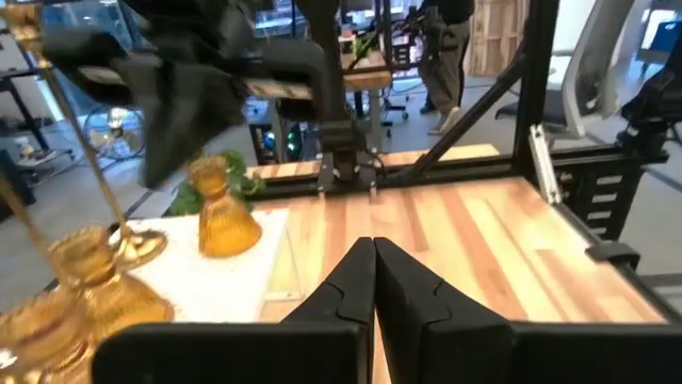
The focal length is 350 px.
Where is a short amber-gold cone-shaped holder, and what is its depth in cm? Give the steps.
Location: (230, 233)
Opposite edges: (219, 156), (232, 255)
Size in the image = sqrt((232 - 219)**2 + (255 - 156)**2) = 100 px
Real size ~ 11.1 cm
Distance = focal length * real size / size in the image = 350 * 11.1 / 100 = 38.9 cm
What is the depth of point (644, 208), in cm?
211.2
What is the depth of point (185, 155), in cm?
22.3
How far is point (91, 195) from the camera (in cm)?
289.2
